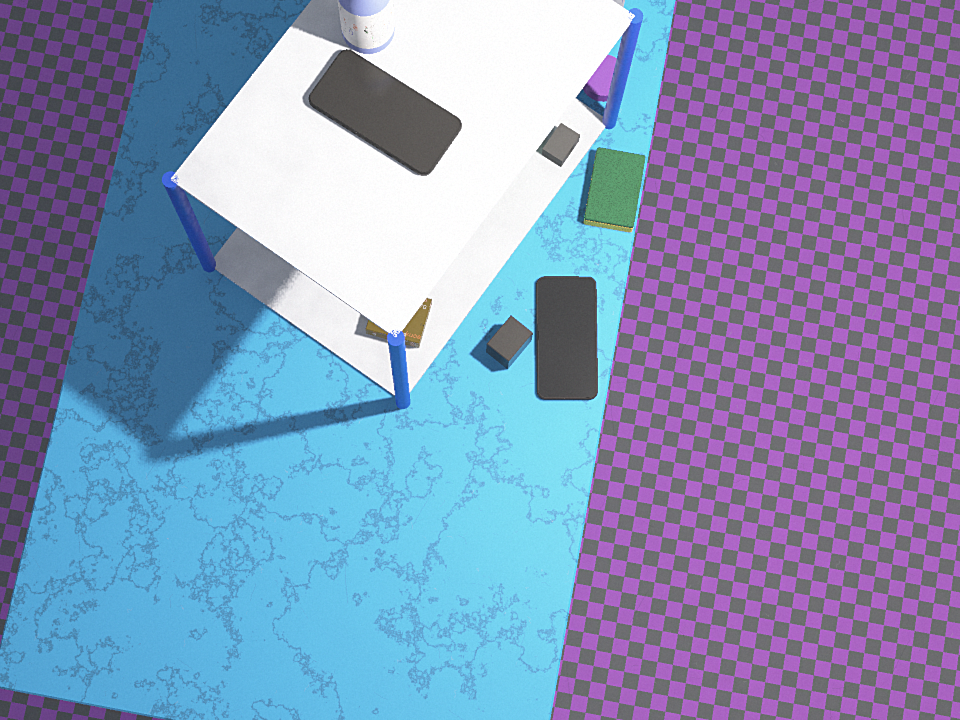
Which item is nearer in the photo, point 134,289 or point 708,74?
point 134,289

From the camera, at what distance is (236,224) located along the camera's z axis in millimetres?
1905

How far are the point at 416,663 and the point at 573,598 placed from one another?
2.547 feet

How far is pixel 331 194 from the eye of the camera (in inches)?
75.31

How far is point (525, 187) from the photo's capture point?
7.383ft

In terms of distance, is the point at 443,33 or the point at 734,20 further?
the point at 734,20

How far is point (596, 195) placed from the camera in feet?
7.311

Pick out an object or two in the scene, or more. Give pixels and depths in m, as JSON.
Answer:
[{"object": "phone", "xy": [566, 338], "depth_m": 2.209}]

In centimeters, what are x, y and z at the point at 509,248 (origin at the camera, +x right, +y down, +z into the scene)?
(3.4, -13.0, 223.4)

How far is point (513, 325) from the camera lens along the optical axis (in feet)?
7.133

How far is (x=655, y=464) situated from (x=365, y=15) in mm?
1245

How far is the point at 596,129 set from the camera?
2267mm

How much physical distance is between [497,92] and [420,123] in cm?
8.6

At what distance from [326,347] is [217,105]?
0.324 meters

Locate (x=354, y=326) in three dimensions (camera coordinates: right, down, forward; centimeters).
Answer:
(-14.5, -3.9, 221.0)

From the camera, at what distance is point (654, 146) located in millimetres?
3038

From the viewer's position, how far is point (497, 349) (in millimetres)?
2168

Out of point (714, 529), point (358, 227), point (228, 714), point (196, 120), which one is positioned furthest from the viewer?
point (714, 529)
